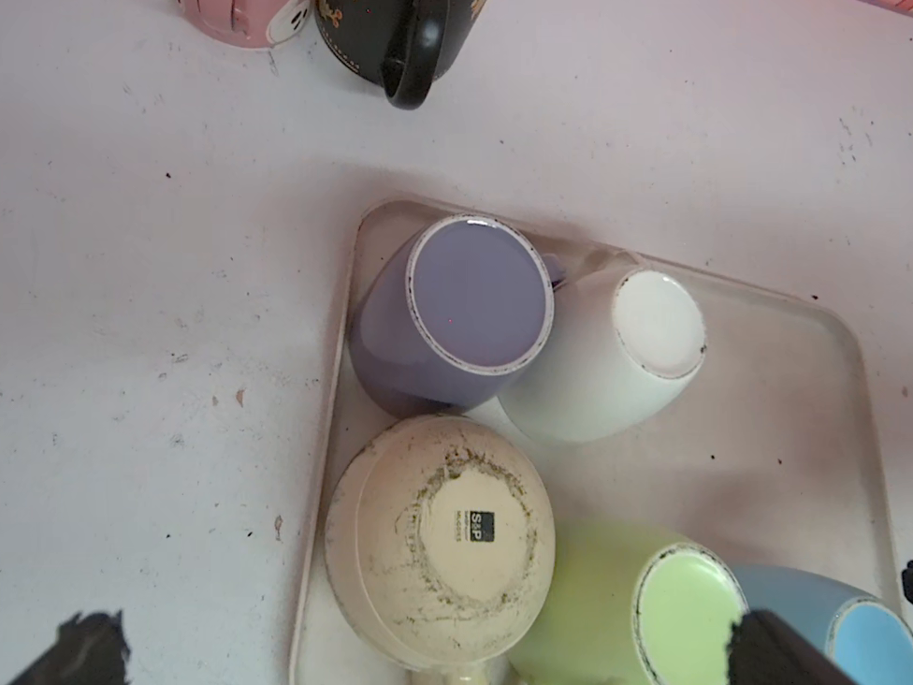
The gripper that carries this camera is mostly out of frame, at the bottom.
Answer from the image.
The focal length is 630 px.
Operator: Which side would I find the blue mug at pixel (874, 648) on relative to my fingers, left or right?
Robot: right
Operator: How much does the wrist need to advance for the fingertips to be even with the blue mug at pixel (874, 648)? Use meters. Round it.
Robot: 0.12
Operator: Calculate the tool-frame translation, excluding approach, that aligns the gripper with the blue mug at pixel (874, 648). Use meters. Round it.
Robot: 0.20 to the right, 0.16 down
